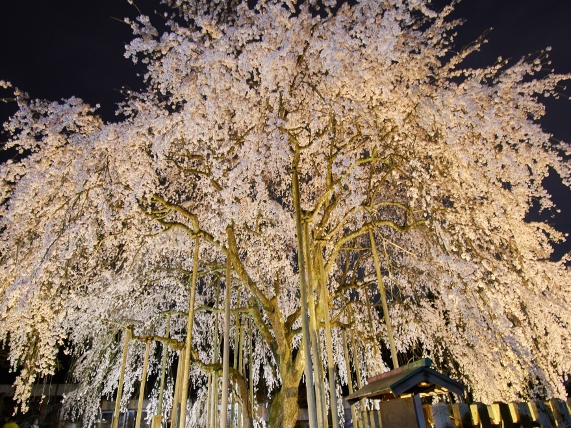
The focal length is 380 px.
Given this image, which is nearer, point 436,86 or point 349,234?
point 436,86

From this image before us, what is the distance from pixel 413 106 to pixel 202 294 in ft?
34.6

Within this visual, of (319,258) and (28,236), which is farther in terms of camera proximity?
(319,258)

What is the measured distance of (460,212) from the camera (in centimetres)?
739

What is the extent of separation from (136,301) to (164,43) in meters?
8.29

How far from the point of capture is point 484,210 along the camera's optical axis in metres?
6.91

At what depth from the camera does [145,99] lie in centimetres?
870

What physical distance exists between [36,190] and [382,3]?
297 inches

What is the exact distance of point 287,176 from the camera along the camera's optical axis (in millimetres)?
9983

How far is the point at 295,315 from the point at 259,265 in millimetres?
2314

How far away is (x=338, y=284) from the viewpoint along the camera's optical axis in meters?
13.3

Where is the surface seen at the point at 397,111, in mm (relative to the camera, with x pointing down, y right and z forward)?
(-2073, 2270, 7955)

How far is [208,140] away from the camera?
8812 millimetres

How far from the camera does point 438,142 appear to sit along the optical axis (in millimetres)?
7591

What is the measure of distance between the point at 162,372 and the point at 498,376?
377 inches

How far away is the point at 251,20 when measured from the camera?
820 centimetres

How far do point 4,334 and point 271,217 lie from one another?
6.53 m

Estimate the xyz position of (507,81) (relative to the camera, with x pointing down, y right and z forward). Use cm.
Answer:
(-256, 430, 767)

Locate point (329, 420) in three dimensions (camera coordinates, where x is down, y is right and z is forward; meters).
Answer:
(9.47, 2.02, 17.07)

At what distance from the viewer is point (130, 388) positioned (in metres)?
16.0

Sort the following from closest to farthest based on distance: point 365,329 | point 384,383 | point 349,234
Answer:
point 384,383 → point 349,234 → point 365,329

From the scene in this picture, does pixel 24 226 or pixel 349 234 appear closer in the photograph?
pixel 24 226

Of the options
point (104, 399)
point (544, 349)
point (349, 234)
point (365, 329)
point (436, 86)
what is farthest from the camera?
point (104, 399)
